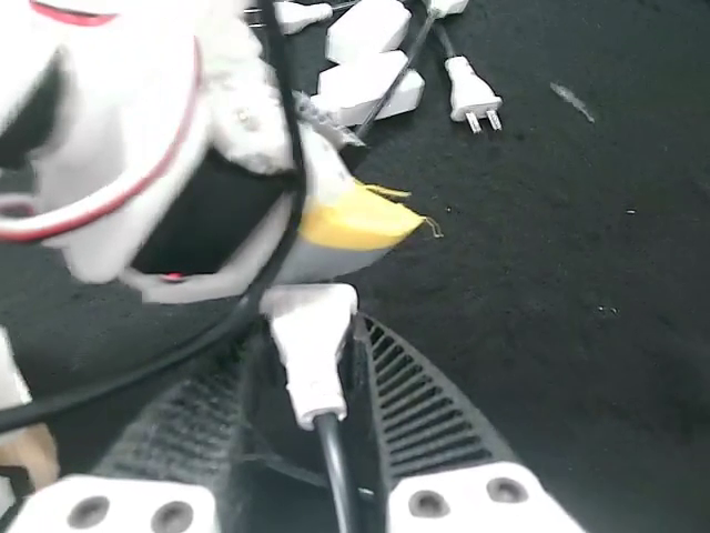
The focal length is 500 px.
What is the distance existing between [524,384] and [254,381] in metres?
0.149

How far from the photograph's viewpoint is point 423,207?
0.255 meters

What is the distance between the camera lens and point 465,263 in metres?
0.242

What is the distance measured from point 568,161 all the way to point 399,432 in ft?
0.778

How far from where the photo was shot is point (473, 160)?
0.895ft

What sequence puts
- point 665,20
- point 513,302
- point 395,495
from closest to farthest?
point 395,495
point 513,302
point 665,20

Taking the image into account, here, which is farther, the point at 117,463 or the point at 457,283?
the point at 457,283

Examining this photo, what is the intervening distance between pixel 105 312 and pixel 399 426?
166mm

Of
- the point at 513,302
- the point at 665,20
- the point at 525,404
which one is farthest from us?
the point at 665,20

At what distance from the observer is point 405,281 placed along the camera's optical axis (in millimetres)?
235

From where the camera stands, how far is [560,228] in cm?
25.7

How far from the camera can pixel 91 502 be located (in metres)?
0.073

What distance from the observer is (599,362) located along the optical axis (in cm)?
22.5

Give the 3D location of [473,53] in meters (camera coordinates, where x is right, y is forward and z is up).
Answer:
(0.077, 0.313, 0.127)

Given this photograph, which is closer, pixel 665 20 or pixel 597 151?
pixel 597 151

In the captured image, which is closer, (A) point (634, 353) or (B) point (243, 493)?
(B) point (243, 493)

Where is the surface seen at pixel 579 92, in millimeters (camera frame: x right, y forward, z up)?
(140, 307, 101)

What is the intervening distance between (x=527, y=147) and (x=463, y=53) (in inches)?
3.02

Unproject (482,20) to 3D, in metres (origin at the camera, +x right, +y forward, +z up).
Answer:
(0.087, 0.328, 0.155)

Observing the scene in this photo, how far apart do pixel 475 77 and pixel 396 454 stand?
251mm

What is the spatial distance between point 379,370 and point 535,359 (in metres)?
0.141

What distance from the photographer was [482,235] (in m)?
0.250

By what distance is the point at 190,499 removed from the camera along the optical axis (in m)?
0.073
